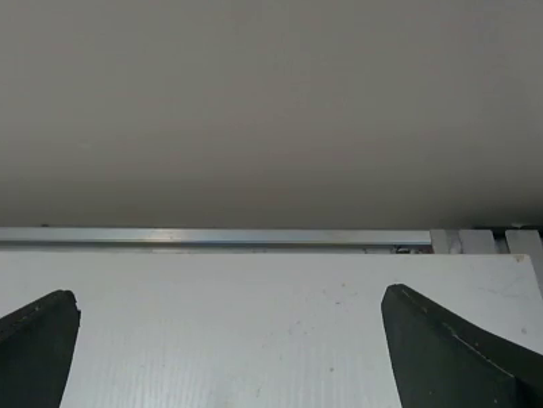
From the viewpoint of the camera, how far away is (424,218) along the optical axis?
1.287 ft

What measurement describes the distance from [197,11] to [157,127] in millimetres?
84

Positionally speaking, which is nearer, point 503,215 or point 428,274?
point 428,274

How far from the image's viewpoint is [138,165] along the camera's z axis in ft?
1.129

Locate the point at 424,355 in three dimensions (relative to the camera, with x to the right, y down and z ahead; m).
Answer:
(0.033, 0.033, 0.115)

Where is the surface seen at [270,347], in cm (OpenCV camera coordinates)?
(0.0, 7.5, 27.5)

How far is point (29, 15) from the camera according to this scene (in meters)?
0.255

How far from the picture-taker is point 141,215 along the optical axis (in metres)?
0.385

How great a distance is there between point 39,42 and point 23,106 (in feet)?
0.159

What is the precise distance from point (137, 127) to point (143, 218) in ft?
0.295

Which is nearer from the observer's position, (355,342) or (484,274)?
(355,342)

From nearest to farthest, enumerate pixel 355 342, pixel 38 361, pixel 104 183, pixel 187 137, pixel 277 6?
pixel 38 361, pixel 277 6, pixel 355 342, pixel 187 137, pixel 104 183

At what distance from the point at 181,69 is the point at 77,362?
0.163m

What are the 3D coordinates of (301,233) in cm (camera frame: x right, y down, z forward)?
(1.9, 1.9, 34.7)

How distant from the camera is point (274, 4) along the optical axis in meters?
0.255

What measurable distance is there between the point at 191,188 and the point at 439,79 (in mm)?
170

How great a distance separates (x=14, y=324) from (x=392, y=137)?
0.262m

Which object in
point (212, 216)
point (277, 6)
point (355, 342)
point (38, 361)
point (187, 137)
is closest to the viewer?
point (38, 361)

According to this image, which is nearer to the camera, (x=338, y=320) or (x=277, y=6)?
(x=277, y=6)

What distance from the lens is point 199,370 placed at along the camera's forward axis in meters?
0.267

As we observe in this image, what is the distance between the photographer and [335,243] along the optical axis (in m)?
0.336

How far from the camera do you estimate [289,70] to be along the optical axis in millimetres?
286

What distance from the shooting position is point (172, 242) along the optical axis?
1.095 feet
